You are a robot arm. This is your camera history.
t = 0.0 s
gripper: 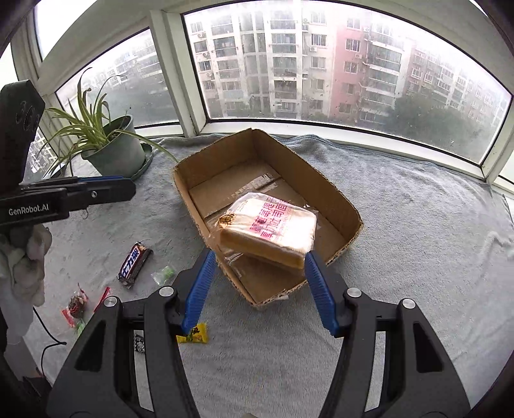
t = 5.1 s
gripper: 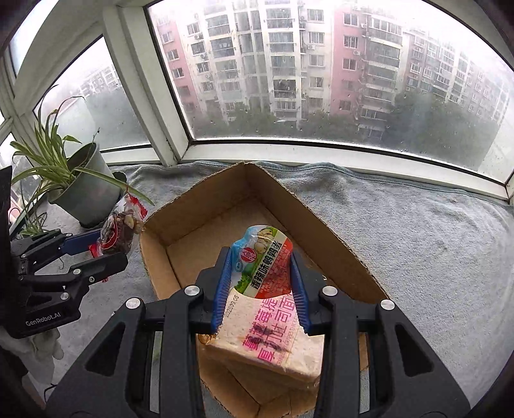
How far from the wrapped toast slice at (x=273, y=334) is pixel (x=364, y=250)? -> It comes to 16 centimetres.
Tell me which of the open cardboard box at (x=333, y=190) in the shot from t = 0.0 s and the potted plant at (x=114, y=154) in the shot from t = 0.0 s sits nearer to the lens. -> The closer one is the open cardboard box.
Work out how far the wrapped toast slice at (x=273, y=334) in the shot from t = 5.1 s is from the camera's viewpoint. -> 14 centimetres.
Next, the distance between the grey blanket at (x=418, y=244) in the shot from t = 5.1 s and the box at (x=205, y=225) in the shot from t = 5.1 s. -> approx 31 centimetres
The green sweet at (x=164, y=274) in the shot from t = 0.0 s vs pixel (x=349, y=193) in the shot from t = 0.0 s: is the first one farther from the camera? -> No
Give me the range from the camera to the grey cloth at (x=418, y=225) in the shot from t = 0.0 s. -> About 26 centimetres from the camera.
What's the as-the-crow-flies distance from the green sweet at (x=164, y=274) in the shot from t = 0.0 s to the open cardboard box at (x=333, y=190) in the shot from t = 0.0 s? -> 27 centimetres
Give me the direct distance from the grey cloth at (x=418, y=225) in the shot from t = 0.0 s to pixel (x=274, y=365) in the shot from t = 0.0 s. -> Somewhere around 31 centimetres.
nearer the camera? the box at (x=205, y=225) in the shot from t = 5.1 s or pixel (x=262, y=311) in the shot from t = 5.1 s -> Pixel (x=262, y=311) in the shot from t = 5.1 s, by the look of it.
